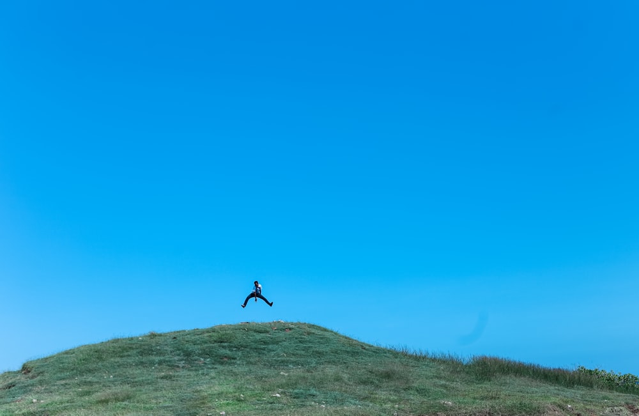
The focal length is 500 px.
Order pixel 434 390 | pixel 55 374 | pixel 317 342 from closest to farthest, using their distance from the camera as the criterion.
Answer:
pixel 434 390 → pixel 55 374 → pixel 317 342

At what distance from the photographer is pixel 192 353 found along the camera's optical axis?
29188mm

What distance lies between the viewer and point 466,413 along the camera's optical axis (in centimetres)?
1623

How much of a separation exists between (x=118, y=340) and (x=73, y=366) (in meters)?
4.89

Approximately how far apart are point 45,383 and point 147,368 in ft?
15.8

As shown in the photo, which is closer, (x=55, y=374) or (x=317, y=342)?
(x=55, y=374)

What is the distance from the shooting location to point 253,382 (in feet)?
69.8

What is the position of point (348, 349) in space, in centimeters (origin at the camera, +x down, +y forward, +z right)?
(872, 3102, 180)

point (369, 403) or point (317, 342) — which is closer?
point (369, 403)

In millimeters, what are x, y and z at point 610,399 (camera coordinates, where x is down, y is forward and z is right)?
(8188, 21516, 12474)

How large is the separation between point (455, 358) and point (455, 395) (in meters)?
11.3

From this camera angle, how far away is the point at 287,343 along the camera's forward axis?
31.3 metres

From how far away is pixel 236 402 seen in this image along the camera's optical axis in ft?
57.6

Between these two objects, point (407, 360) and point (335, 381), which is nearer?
point (335, 381)

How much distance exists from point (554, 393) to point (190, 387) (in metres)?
15.7

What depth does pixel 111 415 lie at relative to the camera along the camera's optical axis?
16781 millimetres

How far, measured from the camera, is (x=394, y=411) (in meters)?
16.2

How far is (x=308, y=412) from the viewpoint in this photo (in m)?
15.9

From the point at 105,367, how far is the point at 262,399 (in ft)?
43.4

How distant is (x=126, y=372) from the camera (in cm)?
2564

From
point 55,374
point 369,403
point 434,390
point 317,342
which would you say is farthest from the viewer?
point 317,342

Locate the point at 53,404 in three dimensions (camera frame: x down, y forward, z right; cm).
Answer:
(756, 1934, -1025)

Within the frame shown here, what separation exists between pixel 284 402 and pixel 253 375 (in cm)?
628
